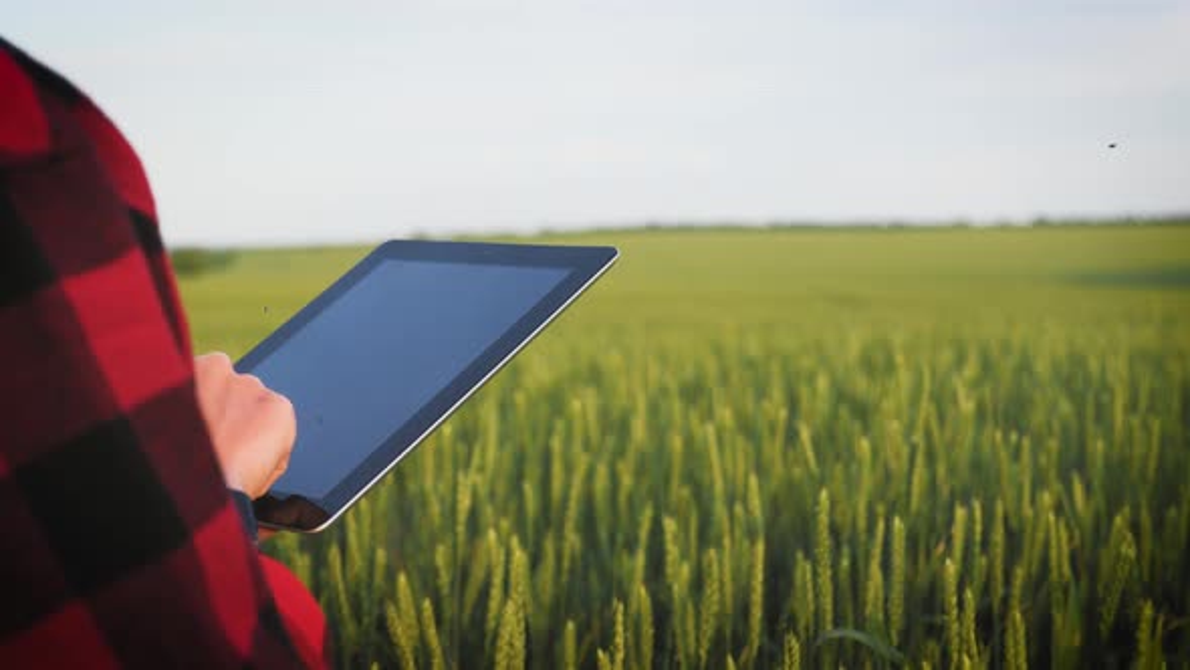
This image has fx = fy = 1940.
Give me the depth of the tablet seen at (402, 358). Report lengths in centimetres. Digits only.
101.5
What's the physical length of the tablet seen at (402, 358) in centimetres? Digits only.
23.0
